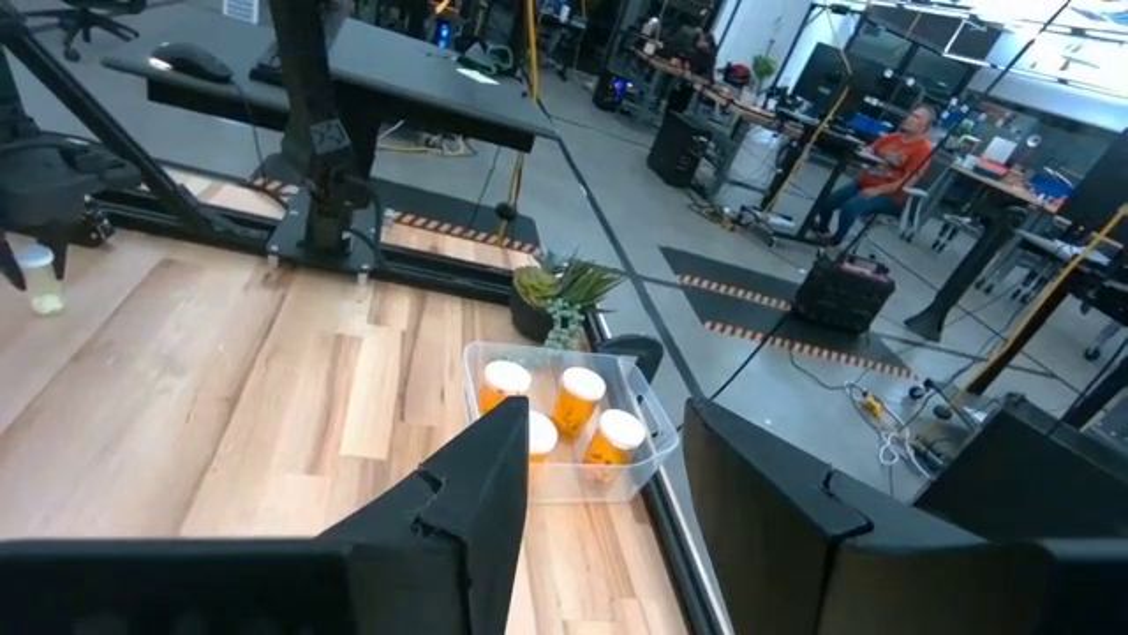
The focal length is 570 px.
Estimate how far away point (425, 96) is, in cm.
107.1
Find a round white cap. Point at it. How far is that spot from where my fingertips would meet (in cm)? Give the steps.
Where the fingertips would meet: at (614, 418), depth ≈ 10.9 cm
Round white cap: at (506, 376), depth ≈ 54.9 cm
Forward = object depth − fingertip depth = 54.9 − 10.9 = 44.0 cm
Right of the fingertips ≈ -6.1 cm
Down from the fingertips ≈ 3.4 cm
Total distance = √(forward² + right² + down²) = √(44.0² + (-6.1)² + 3.4²) = 44.6 cm
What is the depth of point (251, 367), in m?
0.547
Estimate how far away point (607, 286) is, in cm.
73.2
